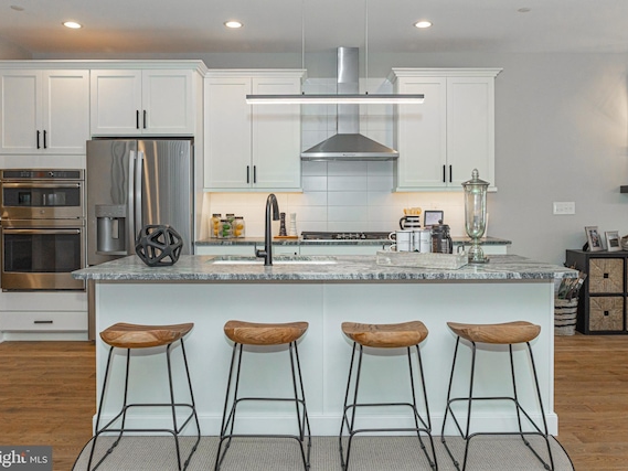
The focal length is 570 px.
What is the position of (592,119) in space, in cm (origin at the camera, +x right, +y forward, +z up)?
(267, 537, 111)

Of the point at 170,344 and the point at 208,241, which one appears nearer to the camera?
the point at 170,344

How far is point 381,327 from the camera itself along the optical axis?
8.68 ft

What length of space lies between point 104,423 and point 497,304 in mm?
2088

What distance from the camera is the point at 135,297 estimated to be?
2898mm

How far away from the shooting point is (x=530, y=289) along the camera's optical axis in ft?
9.35

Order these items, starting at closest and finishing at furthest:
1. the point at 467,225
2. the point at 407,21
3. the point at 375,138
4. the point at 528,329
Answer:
1. the point at 528,329
2. the point at 467,225
3. the point at 407,21
4. the point at 375,138

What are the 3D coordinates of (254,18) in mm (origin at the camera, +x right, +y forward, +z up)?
(-466, 4459, 1703)

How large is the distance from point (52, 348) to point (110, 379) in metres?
2.20

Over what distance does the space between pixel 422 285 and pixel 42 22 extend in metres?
3.77

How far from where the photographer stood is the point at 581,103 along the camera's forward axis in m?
5.37

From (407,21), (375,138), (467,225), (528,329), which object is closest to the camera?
(528,329)

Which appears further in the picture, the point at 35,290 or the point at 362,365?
the point at 35,290

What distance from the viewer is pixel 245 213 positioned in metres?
5.45

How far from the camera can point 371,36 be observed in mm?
4907

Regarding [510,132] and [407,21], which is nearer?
[407,21]

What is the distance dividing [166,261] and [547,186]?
3939 mm

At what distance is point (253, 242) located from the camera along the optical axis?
4.82m

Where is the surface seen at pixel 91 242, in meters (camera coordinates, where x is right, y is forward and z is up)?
(-1.88, 4.84, -0.06)

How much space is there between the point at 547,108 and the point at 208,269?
13.2 feet

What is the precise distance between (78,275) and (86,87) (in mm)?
2820

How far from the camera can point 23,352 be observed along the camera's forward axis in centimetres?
466

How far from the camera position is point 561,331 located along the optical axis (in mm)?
5079
